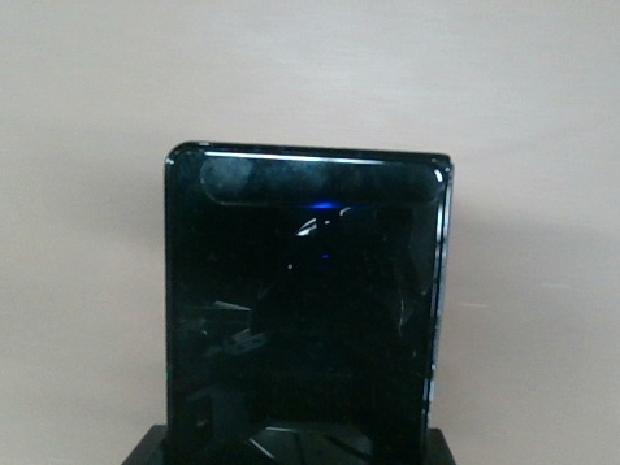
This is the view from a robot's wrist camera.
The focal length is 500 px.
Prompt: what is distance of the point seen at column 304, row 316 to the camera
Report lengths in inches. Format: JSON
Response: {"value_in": 5.0}

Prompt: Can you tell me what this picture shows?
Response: A glossy black rectangular object with rounded corners and a small blue glow stands in front of a plain, pale beige background.

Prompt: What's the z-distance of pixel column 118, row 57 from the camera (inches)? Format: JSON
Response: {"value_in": 8.0}

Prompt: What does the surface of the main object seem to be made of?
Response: Shiny plastic or glass.

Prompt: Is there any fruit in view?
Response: No, none is visible.

